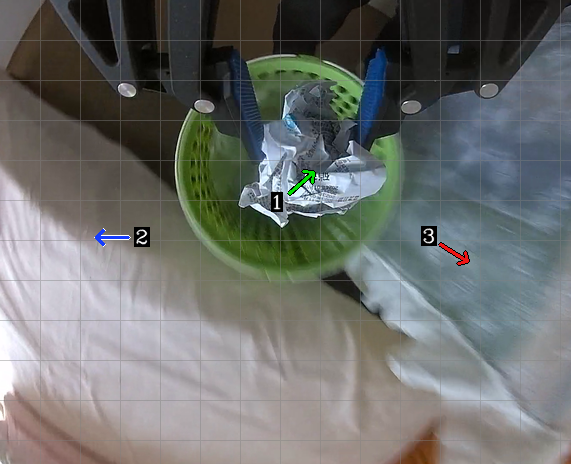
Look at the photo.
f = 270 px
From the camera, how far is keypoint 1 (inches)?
3.9
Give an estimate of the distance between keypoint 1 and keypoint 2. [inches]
14.0
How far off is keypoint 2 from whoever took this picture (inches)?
12.2
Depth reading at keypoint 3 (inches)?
8.0
